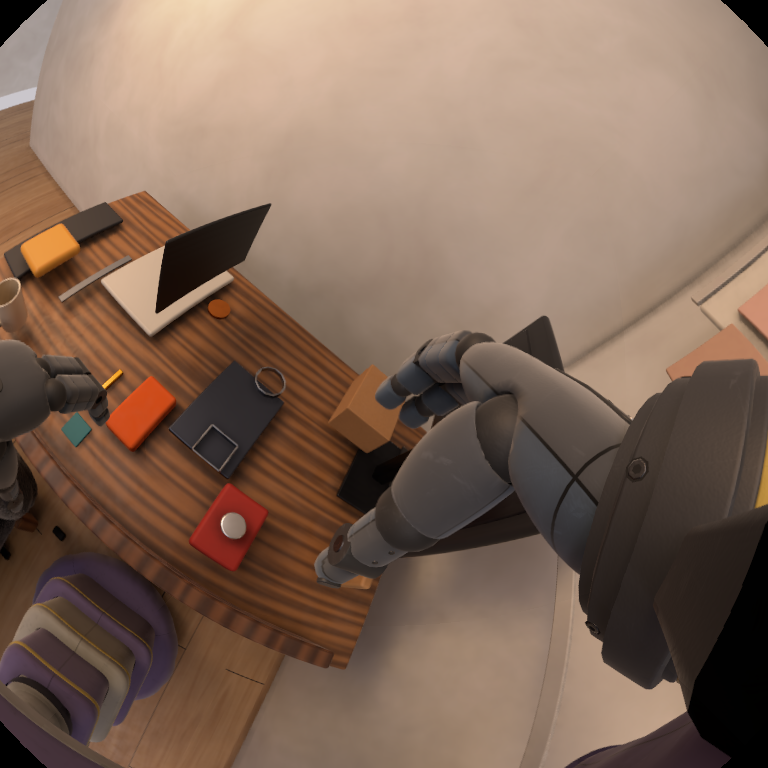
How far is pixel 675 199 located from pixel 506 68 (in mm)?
569

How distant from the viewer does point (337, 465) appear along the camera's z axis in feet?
2.296

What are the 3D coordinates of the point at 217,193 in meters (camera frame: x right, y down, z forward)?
(-0.621, -0.711, 0.878)

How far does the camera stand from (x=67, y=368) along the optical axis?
115 millimetres

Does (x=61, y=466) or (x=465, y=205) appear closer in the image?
(x=61, y=466)

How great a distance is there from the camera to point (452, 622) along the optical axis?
0.585 m

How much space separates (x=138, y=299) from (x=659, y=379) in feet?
4.113

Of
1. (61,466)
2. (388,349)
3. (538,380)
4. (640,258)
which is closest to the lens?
(538,380)

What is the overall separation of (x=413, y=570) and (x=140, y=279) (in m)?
1.108

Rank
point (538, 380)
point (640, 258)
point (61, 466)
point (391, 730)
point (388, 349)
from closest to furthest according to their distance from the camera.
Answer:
point (538, 380) → point (61, 466) → point (391, 730) → point (640, 258) → point (388, 349)

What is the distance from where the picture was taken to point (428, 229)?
795mm

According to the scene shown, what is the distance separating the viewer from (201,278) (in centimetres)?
54.6

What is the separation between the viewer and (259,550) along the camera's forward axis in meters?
0.492

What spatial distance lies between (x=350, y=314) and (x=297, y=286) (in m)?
0.225

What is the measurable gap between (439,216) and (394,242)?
15.9cm

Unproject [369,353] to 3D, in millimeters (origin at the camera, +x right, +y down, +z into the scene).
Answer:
(-54, -114, 1147)

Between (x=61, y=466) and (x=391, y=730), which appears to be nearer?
(x=61, y=466)

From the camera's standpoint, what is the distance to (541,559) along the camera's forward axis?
0.544m

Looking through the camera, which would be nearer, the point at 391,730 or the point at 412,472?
the point at 412,472

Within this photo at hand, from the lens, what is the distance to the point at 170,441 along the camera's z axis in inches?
19.02

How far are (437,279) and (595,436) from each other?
2.979 feet

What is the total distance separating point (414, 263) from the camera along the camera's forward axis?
87.5 cm

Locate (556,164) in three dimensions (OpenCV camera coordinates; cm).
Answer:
(44.2, -56.2, 56.0)
